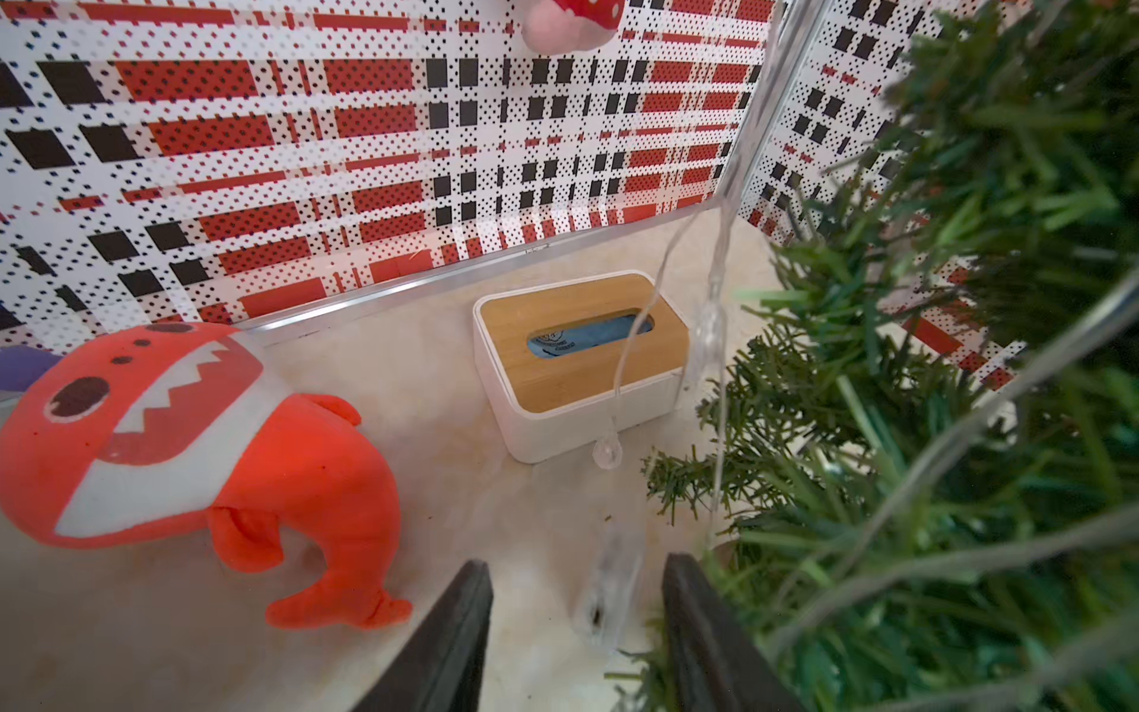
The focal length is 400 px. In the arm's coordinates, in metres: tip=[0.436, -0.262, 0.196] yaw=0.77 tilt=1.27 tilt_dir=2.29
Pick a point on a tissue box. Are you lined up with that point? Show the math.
Tissue box: pixel (579, 345)
Where the gripper would land if lowered straight down: (524, 698)
Error right in the image ~ 0.023 m
Error up in the image ~ 0.202 m
Image right, in the arm's axes = (cos(yaw), sin(yaw)) = (cos(0.77), sin(0.77)) = (0.718, 0.696)
Image up, in the arm's axes = (-sin(yaw), cos(yaw)) = (-0.696, 0.718)
Move = error right * image right + error up * image up = 0.023 * (0.718, 0.696) + 0.202 * (-0.696, 0.718) = (-0.124, 0.161) m
Target = tip + move = (0.436, -0.262) + (-0.124, 0.161) = (0.312, -0.101) m
Length of the move = sqrt((-0.124)**2 + 0.161**2) = 0.203 m
Lined up (within 0.02 m)? 0.203 >= 0.02, so no
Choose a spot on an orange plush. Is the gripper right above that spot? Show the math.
Orange plush: pixel (185, 431)
Where the gripper would land if lowered straight down: (524, 698)
Error right in the image ~ -0.182 m
Error up in the image ~ 0.084 m
Image right, in the arm's axes = (cos(yaw), sin(yaw)) = (cos(0.77), sin(0.77)) = (0.718, 0.696)
Image up, in the arm's axes = (-sin(yaw), cos(yaw)) = (-0.696, 0.718)
Move = error right * image right + error up * image up = -0.182 * (0.718, 0.696) + 0.084 * (-0.696, 0.718) = (-0.189, -0.066) m
Target = tip + move = (0.436, -0.262) + (-0.189, -0.066) = (0.247, -0.328) m
Length of the move = sqrt((-0.189)**2 + (-0.066)**2) = 0.200 m
Lined up (within 0.02 m)? 0.200 >= 0.02, so no
